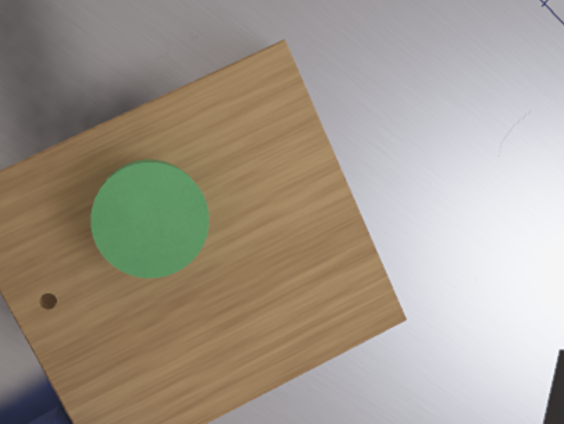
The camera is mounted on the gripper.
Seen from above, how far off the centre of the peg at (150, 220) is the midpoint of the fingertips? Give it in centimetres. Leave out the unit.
2.5
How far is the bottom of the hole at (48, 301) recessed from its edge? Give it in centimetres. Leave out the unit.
0.4
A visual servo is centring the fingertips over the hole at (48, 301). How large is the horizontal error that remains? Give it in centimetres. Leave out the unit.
3.9
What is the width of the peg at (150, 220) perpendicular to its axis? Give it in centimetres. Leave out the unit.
2.7
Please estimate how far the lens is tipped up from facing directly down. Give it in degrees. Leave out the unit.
13
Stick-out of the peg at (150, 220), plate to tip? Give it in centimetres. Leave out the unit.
1.3
